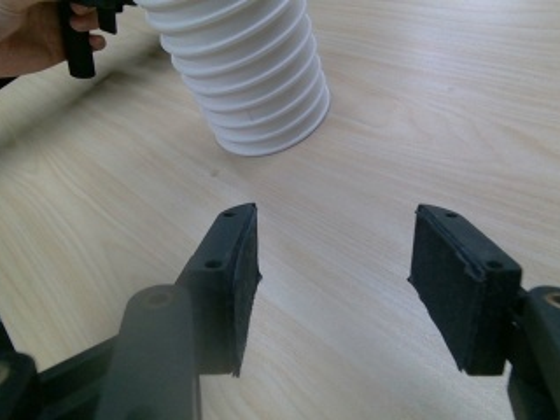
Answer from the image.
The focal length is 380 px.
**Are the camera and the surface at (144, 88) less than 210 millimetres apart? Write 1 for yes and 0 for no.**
0

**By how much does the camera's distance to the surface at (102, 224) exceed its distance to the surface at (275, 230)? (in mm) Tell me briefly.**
Roughly 52 millimetres.

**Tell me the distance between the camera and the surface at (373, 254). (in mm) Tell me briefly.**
Roughly 182 millimetres.

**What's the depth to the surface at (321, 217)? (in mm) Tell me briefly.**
The surface at (321, 217) sits about 205 millimetres away.

